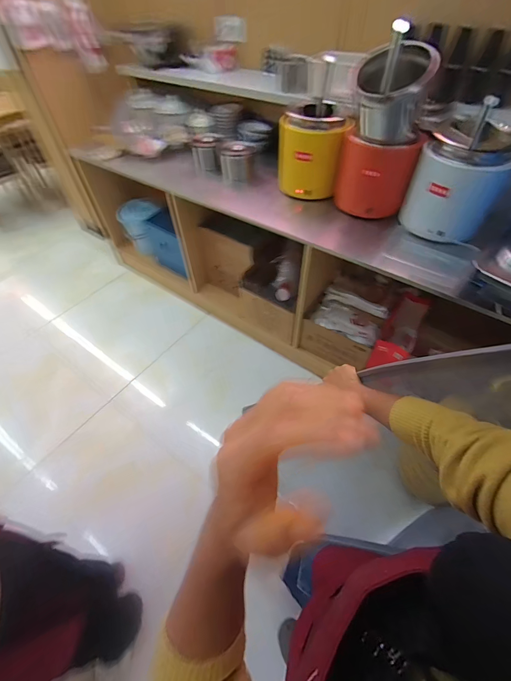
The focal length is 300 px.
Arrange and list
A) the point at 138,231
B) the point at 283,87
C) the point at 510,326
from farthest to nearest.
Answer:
1. the point at 138,231
2. the point at 283,87
3. the point at 510,326

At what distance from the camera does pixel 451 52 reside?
3.831 feet

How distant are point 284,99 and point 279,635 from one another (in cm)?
219.5

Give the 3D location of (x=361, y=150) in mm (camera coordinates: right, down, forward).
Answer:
(384, -688, 1092)

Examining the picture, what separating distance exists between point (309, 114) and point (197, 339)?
44.38 inches

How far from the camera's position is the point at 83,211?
7.584ft

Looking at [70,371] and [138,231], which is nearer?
[70,371]

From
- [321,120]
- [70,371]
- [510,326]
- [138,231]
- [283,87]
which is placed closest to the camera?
[510,326]

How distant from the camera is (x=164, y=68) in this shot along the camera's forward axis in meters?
1.70

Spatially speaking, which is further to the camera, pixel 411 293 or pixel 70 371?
pixel 70 371

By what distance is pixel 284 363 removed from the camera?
1.60 metres

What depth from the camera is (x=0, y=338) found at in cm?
195.5

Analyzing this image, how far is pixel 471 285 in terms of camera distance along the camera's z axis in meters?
0.94

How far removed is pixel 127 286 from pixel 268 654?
79.90 inches

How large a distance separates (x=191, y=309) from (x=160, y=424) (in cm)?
77.3

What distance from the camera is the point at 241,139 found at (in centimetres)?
158.5

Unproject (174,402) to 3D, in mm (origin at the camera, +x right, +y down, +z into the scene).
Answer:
(-434, 335, 1627)

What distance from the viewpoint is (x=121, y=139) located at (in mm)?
1684

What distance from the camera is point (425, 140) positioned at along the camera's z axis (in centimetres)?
102.4

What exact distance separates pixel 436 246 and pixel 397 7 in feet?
3.32

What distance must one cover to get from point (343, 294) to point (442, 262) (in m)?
0.48

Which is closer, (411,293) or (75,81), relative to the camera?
(411,293)

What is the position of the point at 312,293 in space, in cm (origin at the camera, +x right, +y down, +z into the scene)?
(26.1, -21.8, 138.4)
